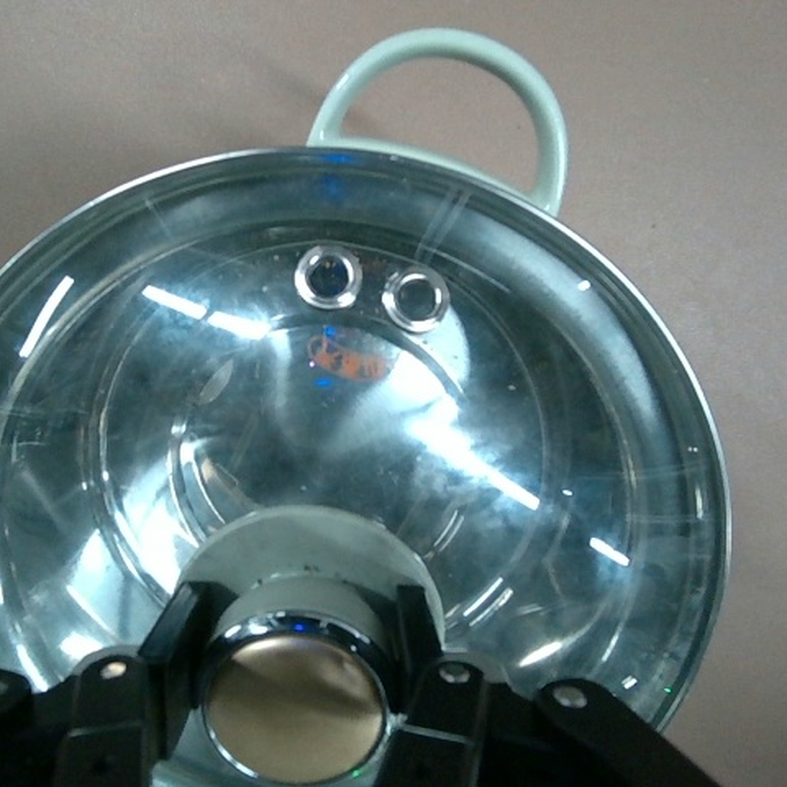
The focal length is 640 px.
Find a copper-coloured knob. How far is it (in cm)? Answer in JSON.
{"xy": [291, 702], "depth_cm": 13.4}
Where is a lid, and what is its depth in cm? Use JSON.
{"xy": [304, 377], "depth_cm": 19.0}
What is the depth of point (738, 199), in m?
0.283
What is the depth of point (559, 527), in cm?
20.0
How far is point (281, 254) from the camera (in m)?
0.175
